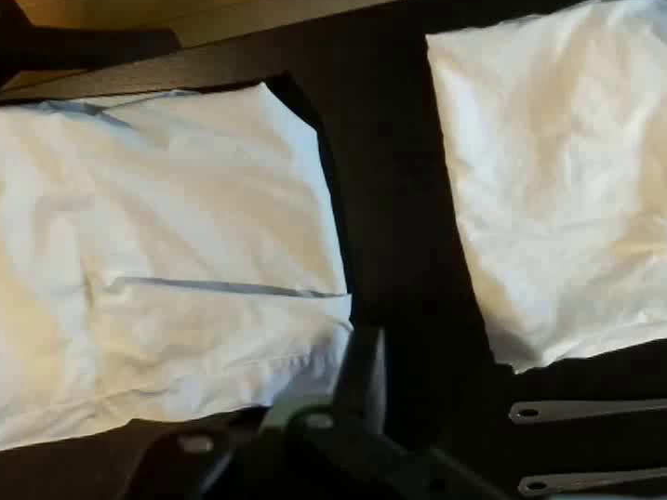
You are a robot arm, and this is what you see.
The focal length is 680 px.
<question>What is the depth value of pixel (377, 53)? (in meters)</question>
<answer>Roughly 0.465 m.</answer>
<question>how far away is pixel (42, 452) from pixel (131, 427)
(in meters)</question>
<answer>Roughly 0.077 m.</answer>
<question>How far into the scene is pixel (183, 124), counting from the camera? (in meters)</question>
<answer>Roughly 0.490 m.</answer>
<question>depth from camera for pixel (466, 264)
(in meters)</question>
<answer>Roughly 0.495 m.</answer>
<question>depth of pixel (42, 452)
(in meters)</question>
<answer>Roughly 0.582 m.</answer>
